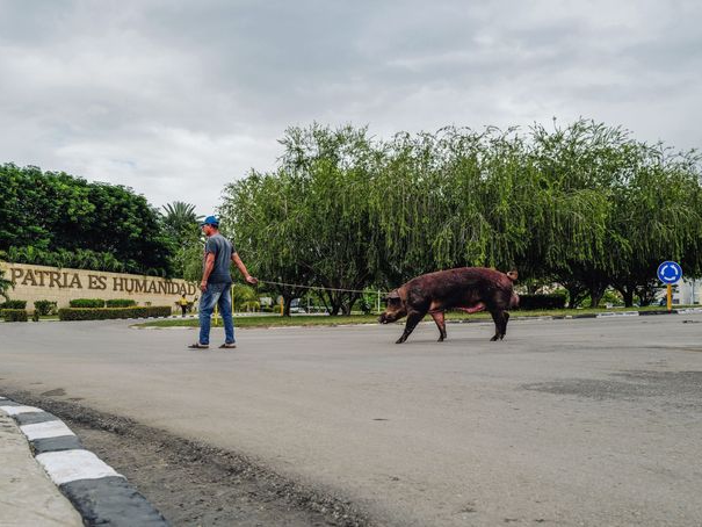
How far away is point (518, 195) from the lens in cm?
3024

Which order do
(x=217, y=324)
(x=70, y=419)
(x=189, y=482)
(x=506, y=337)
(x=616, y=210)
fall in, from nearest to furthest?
1. (x=189, y=482)
2. (x=70, y=419)
3. (x=506, y=337)
4. (x=217, y=324)
5. (x=616, y=210)

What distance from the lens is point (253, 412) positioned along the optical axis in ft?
14.6

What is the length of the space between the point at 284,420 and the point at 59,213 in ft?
189

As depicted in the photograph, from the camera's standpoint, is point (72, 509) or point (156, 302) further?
point (156, 302)

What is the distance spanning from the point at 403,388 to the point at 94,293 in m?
52.8

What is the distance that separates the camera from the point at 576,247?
30.5 meters

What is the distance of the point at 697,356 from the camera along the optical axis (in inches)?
306

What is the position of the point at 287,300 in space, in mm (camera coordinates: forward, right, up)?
(35448, -3130, -1792)

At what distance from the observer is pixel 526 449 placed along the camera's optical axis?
327cm

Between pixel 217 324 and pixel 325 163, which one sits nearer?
pixel 217 324

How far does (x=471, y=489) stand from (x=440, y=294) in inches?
350

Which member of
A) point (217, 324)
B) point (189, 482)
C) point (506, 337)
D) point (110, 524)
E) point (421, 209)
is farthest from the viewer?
point (421, 209)

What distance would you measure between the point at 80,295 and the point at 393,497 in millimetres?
54083

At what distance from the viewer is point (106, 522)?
2.06 metres

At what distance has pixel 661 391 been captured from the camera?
5115 millimetres

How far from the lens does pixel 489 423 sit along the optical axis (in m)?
3.97

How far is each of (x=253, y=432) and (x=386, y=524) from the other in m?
1.70

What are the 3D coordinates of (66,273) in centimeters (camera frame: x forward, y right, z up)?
(5166, -2043, -71)

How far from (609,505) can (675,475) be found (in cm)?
55

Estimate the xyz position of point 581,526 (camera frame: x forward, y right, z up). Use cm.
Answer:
(216, 68, -78)

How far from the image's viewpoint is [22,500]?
228cm

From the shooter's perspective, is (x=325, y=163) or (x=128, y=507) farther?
(x=325, y=163)
